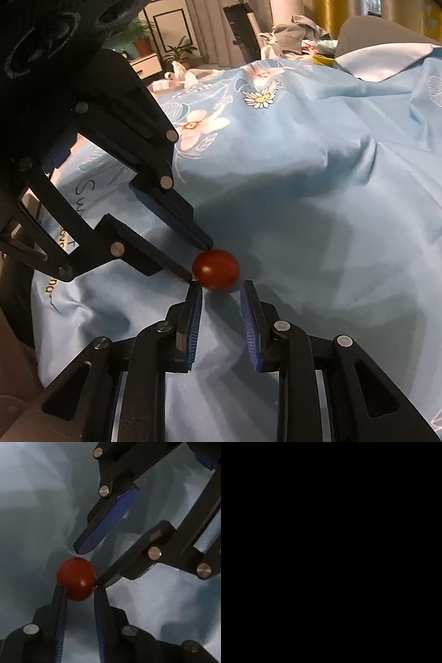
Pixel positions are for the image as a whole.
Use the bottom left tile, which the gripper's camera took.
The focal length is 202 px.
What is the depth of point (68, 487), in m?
0.171
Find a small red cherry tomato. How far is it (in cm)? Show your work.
Location: (76, 578)
Endpoints: (65, 560), (90, 595)
Size in the image = √((90 - 65)² + (595 - 560)²) = 43 px
Actual size ≈ 2.8 cm
Depth = focal length × actual size / size in the image = 202 × 2.8 / 43 = 13.2 cm
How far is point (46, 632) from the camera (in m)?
0.078
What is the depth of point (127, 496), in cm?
11.5
